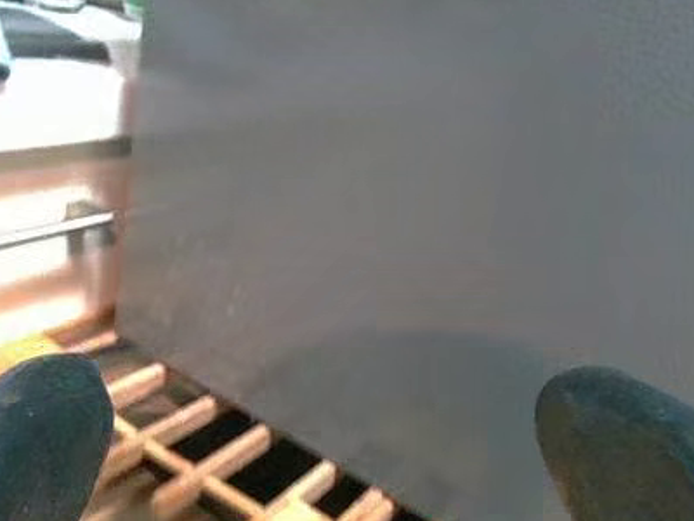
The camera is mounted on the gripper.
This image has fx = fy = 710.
Query: Find the distance between pixel (137, 61) and the camera. No need to be exact. Write numbers in words.
Result: three hundred sixty-nine millimetres
Query: How far does pixel (379, 84) lie from the point of view of this shot? No need to be exact. Write numbers in words.
Result: three hundred five millimetres
Query: From where this photo was taken, how far away is pixel (406, 94)? No need to be exact. Write numbers in words.
Result: three hundred millimetres
Query: Find the distance between pixel (238, 188) and the camera. No need to be exact. Write numbers in words.
Result: three hundred fifty-six millimetres
Query: Which is nearer to the camera, would you say: pixel (670, 273) or pixel (32, 271)?
Result: pixel (670, 273)
Query: How far would I have to move to get from pixel (406, 94) to pixel (379, 84) in a straight line? No need to be exact. Write numbers in words.
Result: thirteen millimetres
